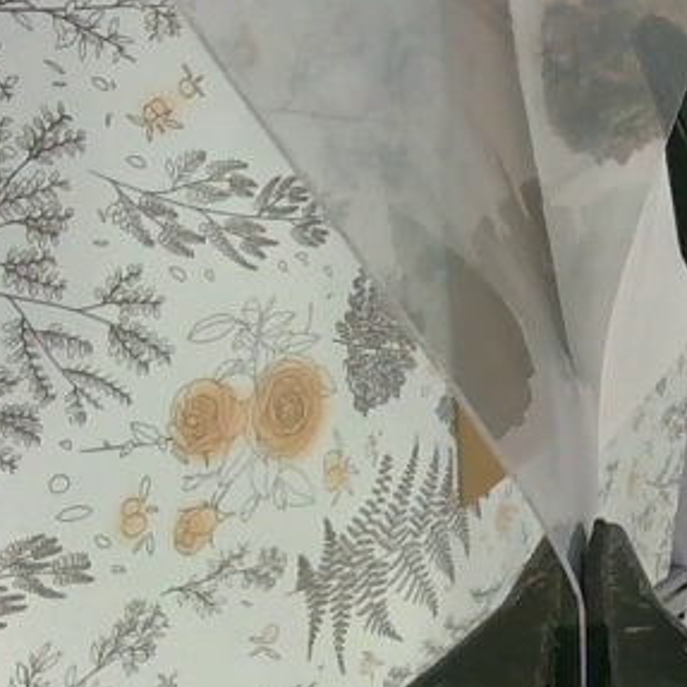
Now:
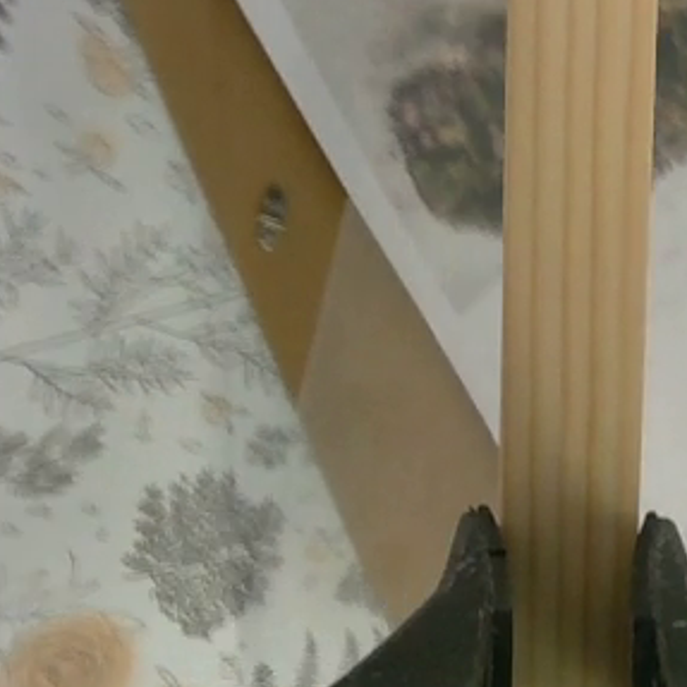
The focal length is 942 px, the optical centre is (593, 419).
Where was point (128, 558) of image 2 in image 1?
[339, 325]
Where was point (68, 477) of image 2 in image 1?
[323, 236]
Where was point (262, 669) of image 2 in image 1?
[387, 459]
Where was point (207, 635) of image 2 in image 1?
[365, 413]
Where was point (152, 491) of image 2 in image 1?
[363, 272]
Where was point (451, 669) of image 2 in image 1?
on the gripper
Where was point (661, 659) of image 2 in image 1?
on the gripper
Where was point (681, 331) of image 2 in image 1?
[636, 272]
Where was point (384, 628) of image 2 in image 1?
[454, 451]
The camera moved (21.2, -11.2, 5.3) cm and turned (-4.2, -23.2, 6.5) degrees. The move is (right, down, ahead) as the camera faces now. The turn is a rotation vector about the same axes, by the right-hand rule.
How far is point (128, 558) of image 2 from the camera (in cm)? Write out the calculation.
In image 1: (339, 325)
Lens distortion: small
Corrected for the turn = (339, 325) rotated by (4.2, 23.2, -6.5) degrees = (713, 265)
Shift in x = 713 - 128 = 585 px
Pixels from centre = 713 - 593 = 120 px
Depth = (focal length * move right - pixels from centre * move ahead) / shift = (942 * 21.2 - 120 * 5.3) / 585 = (19970.4 - 636) / 585 = 19334.4 / 585 = 33.1 cm
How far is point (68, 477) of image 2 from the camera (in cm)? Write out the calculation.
In image 1: (323, 236)
Lens distortion: small
Corrected for the turn = (323, 236) rotated by (4.2, 23.2, -6.5) degrees = (688, 180)
Shift in x = 688 - 68 = 620 px
Pixels from centre = 688 - 593 = 95 px
Depth = (focal length * move right - pixels from centre * move ahead) / shift = (942 * 21.2 - 95 * 5.3) / 620 = (19970.4 - 503.5) / 620 = 19466.9 / 620 = 31.4 cm
